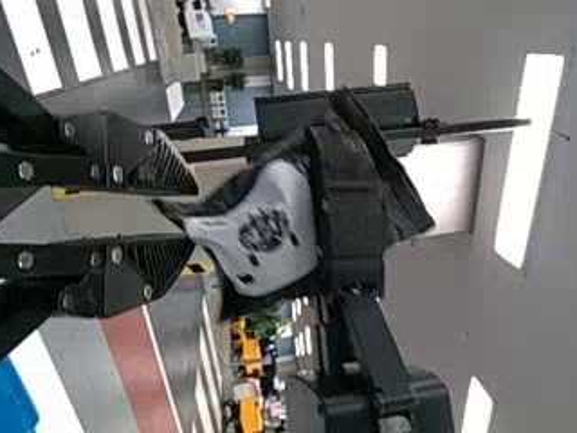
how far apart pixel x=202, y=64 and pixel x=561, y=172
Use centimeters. 654.2 cm
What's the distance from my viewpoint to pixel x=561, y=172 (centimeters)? 190.2 cm
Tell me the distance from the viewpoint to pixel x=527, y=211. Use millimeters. 2172 mm
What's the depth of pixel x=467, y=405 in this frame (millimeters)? 3124 mm
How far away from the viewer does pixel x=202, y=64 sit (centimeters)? 716.4 cm
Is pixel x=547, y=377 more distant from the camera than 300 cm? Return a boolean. False
